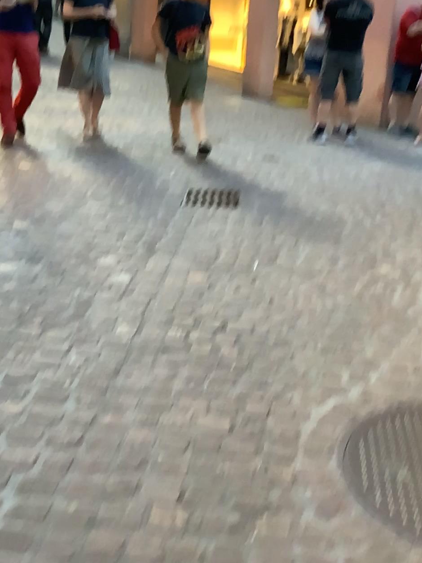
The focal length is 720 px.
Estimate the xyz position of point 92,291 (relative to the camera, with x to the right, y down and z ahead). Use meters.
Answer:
(-0.52, 0.04, 3.15)

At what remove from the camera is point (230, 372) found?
2.55m

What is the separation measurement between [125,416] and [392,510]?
0.83 meters

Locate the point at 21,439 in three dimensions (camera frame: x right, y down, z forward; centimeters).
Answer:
(-54, 45, 210)

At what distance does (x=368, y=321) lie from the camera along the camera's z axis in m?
2.98

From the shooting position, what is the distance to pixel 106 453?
2070 mm

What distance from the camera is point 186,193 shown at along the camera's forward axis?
490 centimetres

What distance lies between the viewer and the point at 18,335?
2.71 metres

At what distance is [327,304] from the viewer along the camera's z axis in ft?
10.3

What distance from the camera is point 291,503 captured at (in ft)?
6.20

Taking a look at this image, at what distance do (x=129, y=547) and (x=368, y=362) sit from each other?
1.24 m

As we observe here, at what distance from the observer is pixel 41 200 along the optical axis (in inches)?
173

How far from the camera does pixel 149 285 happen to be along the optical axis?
3292 mm

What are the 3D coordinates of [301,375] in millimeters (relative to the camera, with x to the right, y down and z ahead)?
(317, 329, 2538)
